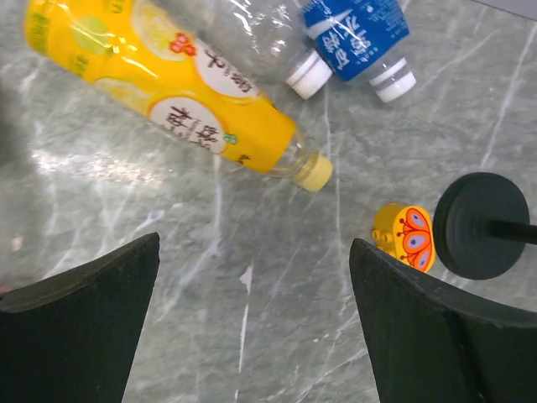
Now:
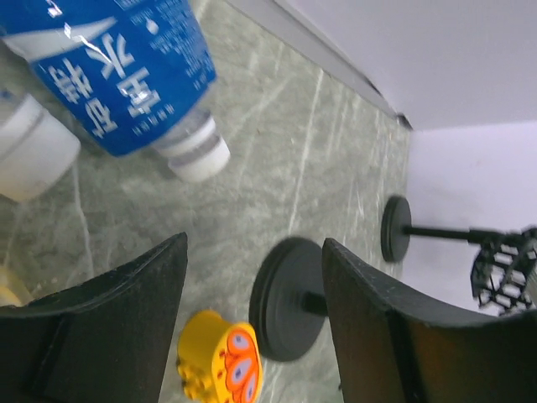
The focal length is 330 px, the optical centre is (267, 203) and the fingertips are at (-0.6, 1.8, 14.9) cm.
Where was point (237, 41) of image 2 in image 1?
[437, 13]
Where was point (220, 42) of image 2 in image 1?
[422, 16]
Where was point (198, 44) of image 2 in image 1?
[396, 14]
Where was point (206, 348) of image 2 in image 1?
[391, 216]
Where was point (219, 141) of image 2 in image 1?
[407, 72]
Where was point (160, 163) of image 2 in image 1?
[372, 97]
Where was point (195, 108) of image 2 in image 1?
[392, 50]
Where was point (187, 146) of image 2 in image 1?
[386, 76]
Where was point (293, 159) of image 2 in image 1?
[490, 105]
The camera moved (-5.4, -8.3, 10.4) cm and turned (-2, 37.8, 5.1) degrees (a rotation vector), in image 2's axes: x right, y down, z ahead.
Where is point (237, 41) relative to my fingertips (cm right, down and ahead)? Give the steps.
Match in image 1: (437, 13)
Lens distortion: too large to triangulate
Depth by eye ≈ 22.9 cm
Right of the camera ≈ -2.1 cm
Down from the camera ≈ -11.4 cm
Offset = (right, down, depth) - fingertips = (-2.1, -11.4, 22.9) - (-0.6, 1.8, 14.9) = (-1.5, -13.2, 8.0) cm
Between the fingers? no
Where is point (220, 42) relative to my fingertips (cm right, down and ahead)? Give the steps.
Match in image 1: (422, 16)
Lens distortion: too large to triangulate
Depth by eye ≈ 21.7 cm
Right of the camera = (x - centre x) · depth / focal length = (220 - 267) · 21.7 / 330 = -3.1 cm
Down from the camera = (y - centre y) · depth / focal length = (42 - 203) · 21.7 / 330 = -10.6 cm
Offset = (right, down, depth) - fingertips = (-3.1, -10.6, 21.7) - (-0.6, 1.8, 14.9) = (-2.5, -12.4, 6.8) cm
Between the fingers? no
